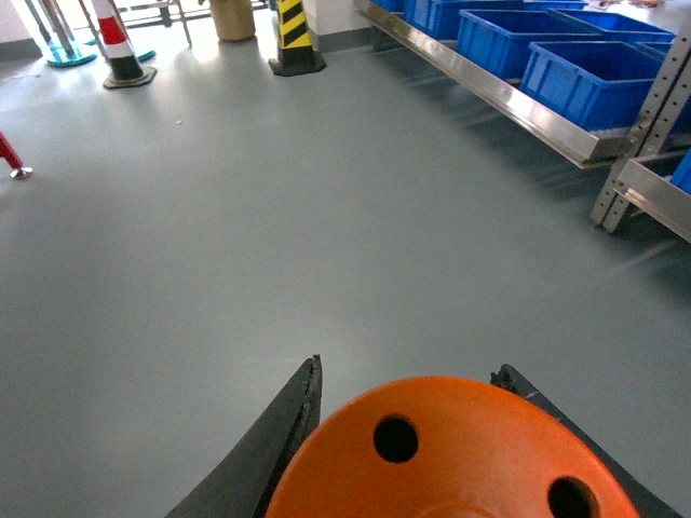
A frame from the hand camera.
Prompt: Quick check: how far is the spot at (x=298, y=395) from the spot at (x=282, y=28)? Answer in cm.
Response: ~279 centimeters

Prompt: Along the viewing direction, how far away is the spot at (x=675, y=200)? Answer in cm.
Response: ~117 centimeters

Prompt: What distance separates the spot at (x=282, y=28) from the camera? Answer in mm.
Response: ~2468 millimeters

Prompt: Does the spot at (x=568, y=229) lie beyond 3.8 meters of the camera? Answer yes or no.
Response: no

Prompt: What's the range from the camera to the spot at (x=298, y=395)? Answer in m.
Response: ~0.09 meters

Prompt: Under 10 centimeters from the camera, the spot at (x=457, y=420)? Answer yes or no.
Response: yes

